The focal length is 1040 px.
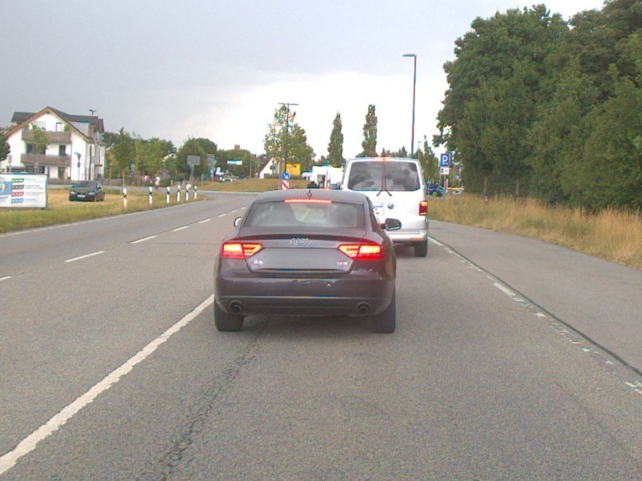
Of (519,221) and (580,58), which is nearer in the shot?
(519,221)

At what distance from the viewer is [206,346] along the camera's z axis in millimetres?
9665

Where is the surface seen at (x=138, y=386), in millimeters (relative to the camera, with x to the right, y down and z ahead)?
(-1340, 1020, 7809)

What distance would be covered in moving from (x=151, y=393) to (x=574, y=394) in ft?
10.0

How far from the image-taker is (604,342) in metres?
9.93

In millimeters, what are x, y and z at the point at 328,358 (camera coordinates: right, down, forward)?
(63, 976, 9090)

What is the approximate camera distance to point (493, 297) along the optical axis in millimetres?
13787

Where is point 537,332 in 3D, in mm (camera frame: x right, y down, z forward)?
(2221, 903, 10575)

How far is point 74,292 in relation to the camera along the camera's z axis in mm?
14189

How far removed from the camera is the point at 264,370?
8.50 m

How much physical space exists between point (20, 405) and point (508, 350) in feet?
14.4

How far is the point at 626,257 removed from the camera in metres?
23.7

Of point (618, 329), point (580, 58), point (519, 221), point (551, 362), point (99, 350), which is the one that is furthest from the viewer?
point (580, 58)

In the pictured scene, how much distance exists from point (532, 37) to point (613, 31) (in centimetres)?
1981

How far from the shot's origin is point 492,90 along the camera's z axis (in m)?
60.4

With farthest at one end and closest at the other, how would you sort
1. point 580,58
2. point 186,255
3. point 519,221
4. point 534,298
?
1. point 580,58
2. point 519,221
3. point 186,255
4. point 534,298

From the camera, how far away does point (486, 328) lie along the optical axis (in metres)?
10.9

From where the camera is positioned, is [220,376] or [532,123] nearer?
[220,376]

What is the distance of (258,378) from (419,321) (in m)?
3.55

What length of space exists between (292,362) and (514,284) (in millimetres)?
7565

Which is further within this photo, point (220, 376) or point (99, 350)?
point (99, 350)

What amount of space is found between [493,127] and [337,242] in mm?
46966

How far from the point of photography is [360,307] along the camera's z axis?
9.73 meters
